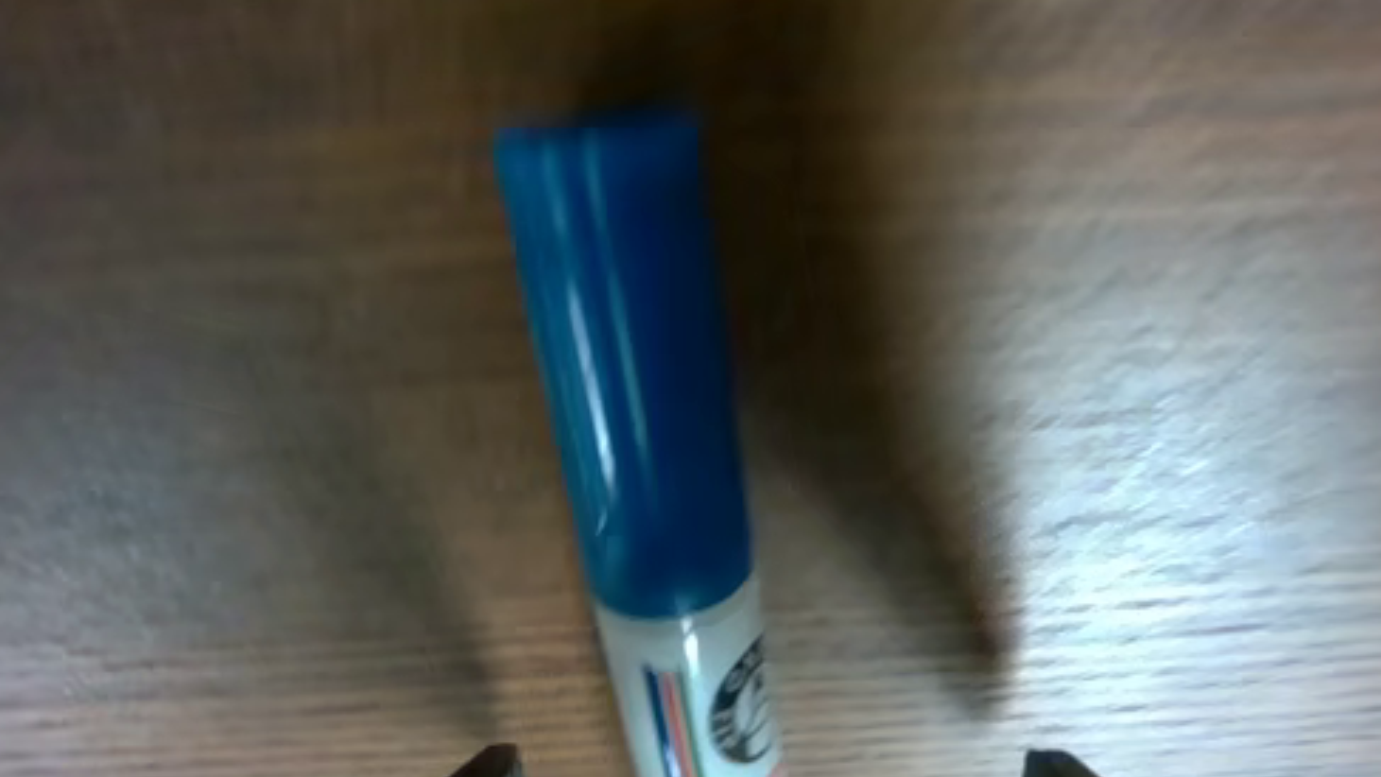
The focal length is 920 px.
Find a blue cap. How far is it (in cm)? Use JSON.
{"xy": [602, 188], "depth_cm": 6.1}
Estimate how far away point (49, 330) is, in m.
0.079
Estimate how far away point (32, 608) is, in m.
0.094
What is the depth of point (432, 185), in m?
0.074
